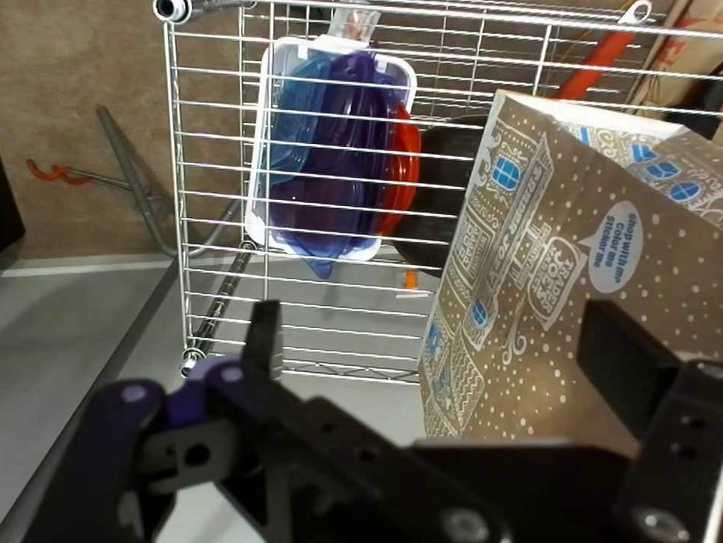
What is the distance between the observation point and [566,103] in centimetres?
50.5

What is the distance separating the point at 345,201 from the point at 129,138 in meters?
1.073

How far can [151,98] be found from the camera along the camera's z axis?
148.5cm

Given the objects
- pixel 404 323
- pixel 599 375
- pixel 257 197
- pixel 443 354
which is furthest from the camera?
pixel 404 323

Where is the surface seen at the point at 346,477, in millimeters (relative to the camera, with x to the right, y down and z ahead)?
(-2, 30, 80)

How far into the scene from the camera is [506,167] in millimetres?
470

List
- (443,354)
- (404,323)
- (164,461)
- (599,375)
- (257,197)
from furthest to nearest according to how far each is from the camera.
(404,323), (257,197), (443,354), (599,375), (164,461)

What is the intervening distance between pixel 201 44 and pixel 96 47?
284mm

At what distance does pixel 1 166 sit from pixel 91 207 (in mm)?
262

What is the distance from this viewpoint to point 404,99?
2.298 ft

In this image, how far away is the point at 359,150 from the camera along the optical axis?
69.0cm

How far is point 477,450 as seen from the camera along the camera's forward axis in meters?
0.097

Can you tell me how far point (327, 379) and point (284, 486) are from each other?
1019 mm

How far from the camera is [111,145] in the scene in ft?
5.054

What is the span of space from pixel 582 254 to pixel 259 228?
50.3 centimetres

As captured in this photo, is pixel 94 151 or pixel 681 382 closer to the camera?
pixel 681 382

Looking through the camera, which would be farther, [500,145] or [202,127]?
[202,127]

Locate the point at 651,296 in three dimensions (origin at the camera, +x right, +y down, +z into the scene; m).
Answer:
(0.151, 0.013, 0.298)

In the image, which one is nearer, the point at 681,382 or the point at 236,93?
the point at 681,382

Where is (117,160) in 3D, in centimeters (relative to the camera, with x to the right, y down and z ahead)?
(-70.9, -32.3, 156.5)

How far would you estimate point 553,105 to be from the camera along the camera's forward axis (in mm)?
495

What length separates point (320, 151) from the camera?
70.5 centimetres

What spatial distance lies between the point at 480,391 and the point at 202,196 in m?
1.343
